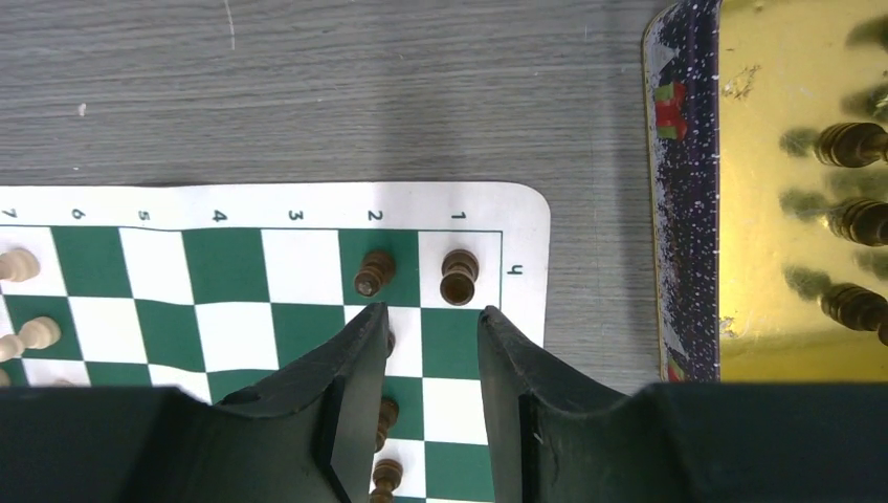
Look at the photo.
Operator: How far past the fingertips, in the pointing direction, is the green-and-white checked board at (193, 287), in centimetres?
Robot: 4.9 cm.
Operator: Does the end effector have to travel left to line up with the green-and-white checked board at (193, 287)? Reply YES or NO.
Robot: YES.
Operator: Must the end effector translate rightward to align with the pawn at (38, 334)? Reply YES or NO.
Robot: NO.
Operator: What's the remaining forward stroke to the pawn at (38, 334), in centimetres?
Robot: 3.6 cm.
